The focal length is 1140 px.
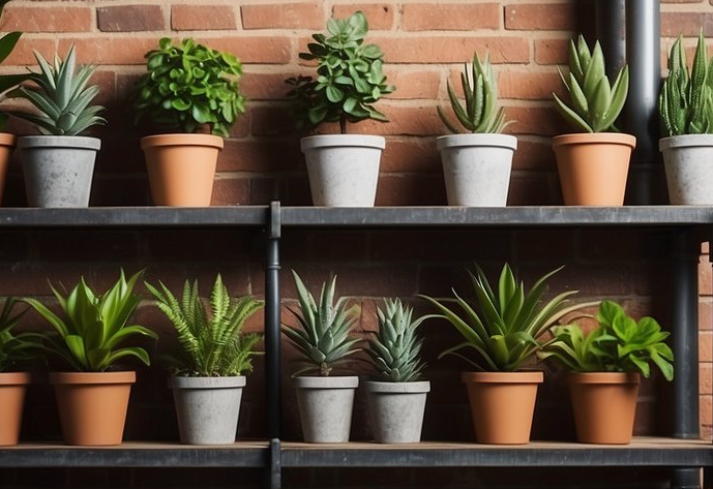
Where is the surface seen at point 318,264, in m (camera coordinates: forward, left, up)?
(3.04, 0.10, -0.05)

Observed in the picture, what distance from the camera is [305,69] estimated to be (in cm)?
305

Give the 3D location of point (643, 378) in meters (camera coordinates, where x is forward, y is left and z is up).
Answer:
(3.06, -0.76, -0.36)

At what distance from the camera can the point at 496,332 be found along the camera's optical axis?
112 inches

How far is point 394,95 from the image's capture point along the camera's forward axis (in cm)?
306

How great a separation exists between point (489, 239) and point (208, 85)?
0.86 meters

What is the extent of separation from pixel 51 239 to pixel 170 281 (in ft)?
1.11

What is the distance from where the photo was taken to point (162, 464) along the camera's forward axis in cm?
266

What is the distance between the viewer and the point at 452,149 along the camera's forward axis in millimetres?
2796

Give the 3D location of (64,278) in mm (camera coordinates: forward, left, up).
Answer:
(3009, 780, -91)

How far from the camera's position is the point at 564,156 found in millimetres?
2839

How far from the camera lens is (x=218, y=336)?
274 cm

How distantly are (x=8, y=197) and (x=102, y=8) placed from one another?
569 mm

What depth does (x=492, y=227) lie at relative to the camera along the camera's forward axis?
3.05 meters

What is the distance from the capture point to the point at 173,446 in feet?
8.84

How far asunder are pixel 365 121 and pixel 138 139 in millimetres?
615

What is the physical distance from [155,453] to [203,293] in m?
0.52

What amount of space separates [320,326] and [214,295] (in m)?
0.27
